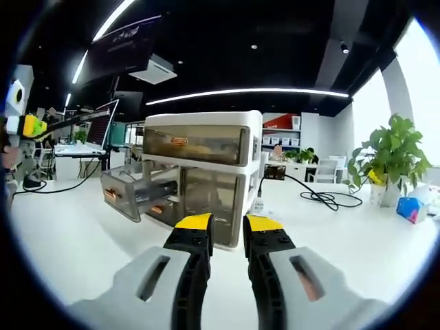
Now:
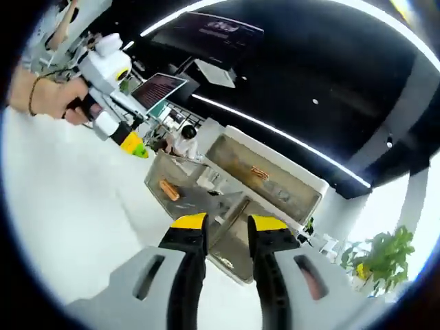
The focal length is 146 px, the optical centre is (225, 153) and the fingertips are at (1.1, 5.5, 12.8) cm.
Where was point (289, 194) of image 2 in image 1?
[218, 143]
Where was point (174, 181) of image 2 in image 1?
[117, 188]
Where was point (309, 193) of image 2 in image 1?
[236, 132]
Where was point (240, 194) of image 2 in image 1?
[177, 168]
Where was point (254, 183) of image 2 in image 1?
[184, 151]
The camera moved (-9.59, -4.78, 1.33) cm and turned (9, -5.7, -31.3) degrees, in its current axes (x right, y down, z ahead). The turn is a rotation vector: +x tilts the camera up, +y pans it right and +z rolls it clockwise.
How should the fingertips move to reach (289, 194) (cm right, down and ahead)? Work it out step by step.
In image 1: (218, 143)
Lens distortion: too large to triangulate
Depth by eye ≈ 21.2 cm
Right of the camera ≈ 10.1 cm
Down from the camera ≈ 6.5 cm
From the fingertips = (right, down, depth) - fingertips = (10.1, 6.5, 21.2) - (1.1, 5.5, 12.8) = (9.0, 1.0, 8.4) cm
Between the fingers? no
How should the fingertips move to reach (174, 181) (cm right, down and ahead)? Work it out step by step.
In image 1: (117, 188)
Lens distortion: too large to triangulate
Depth by eye ≈ 16.3 cm
Right of the camera ≈ -6.0 cm
Down from the camera ≈ 3.2 cm
From the fingertips = (right, down, depth) - fingertips = (-6.0, 3.2, 16.3) - (1.1, 5.5, 12.8) = (-7.1, -2.3, 3.5) cm
Between the fingers? no
